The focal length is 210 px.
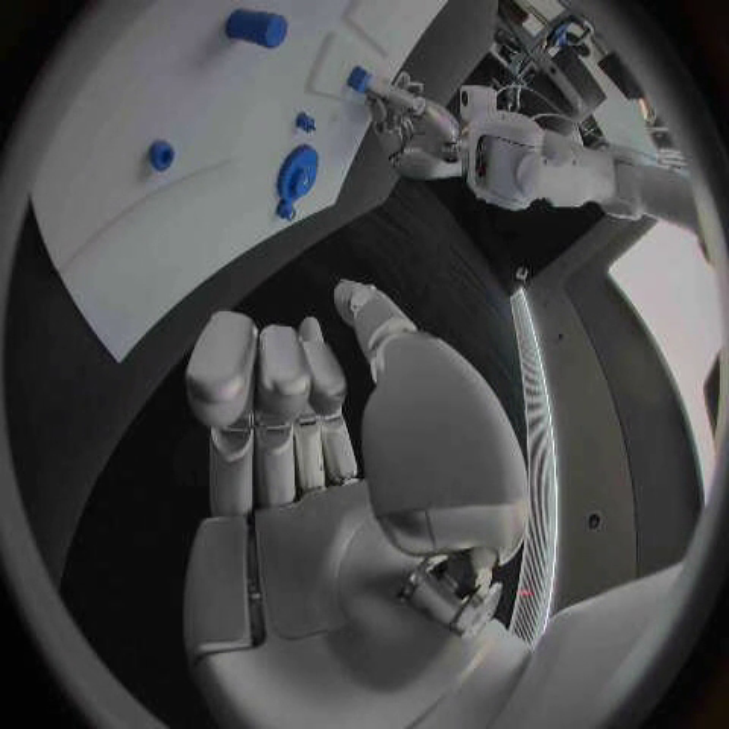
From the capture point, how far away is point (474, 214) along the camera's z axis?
2.037 meters

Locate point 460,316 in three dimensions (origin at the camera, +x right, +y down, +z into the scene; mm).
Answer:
(707, -264, 1294)

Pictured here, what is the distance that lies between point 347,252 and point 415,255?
55.5 cm

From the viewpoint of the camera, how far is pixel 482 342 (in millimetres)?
1329

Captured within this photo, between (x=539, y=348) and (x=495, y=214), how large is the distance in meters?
1.391

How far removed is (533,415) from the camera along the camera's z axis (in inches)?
48.20

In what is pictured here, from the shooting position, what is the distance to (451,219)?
2.047 metres

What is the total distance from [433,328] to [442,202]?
6.409 feet

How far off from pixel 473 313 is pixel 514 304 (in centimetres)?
125.1

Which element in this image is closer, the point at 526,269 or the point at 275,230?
the point at 275,230

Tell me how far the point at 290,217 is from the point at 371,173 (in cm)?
29.6

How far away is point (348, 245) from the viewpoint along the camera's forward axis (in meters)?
1.014

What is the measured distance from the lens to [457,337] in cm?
118.3

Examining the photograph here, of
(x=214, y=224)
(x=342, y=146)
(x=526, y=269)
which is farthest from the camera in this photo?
(x=526, y=269)

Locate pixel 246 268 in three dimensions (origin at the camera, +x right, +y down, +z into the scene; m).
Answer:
(-0.161, -0.111, 0.257)

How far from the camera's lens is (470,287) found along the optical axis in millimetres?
1556

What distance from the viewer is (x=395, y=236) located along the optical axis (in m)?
1.265

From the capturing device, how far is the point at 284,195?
197 millimetres

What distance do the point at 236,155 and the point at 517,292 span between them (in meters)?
3.015

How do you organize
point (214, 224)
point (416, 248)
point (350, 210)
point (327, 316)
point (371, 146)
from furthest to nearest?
point (416, 248)
point (327, 316)
point (350, 210)
point (371, 146)
point (214, 224)

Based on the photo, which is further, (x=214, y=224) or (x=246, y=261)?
(x=246, y=261)

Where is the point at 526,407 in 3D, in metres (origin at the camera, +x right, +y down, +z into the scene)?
(1.356, 0.282, 1.311)

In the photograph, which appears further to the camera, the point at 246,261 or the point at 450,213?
the point at 450,213
